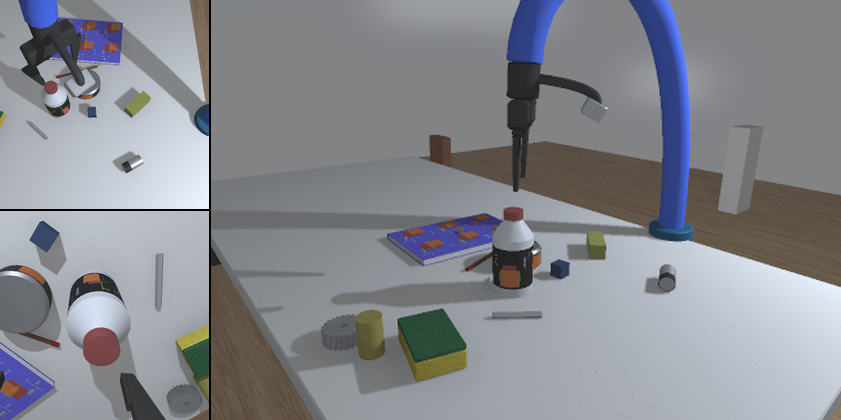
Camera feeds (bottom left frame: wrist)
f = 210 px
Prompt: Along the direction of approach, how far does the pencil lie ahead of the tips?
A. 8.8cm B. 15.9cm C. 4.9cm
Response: B

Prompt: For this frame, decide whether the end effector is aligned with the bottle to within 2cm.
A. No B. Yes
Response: A

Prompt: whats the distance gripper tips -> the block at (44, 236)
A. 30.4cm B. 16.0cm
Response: B

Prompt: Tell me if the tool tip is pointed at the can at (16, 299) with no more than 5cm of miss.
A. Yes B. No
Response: B

